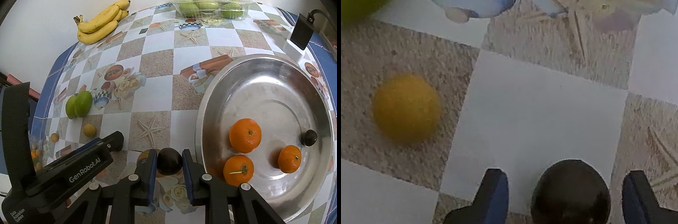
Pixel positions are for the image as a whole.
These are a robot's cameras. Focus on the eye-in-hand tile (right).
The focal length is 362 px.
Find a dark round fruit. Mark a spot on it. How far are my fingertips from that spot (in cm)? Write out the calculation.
Where the fingertips would meet: at (561, 178), depth ≈ 13.1 cm
Dark round fruit: at (570, 207), depth ≈ 12.0 cm
Forward = object depth − fingertip depth = 12.0 − 13.1 = -1.1 cm
Right of the fingertips ≈ 0.3 cm
Down from the fingertips ≈ 0.8 cm
Distance = √(forward² + right² + down²) = √((-1.1)² + 0.3² + 0.8²) = 1.4 cm
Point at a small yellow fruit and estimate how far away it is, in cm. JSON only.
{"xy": [406, 109], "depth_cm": 11.8}
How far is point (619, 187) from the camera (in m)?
0.147
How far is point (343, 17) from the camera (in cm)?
12.8
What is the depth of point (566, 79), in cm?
15.4
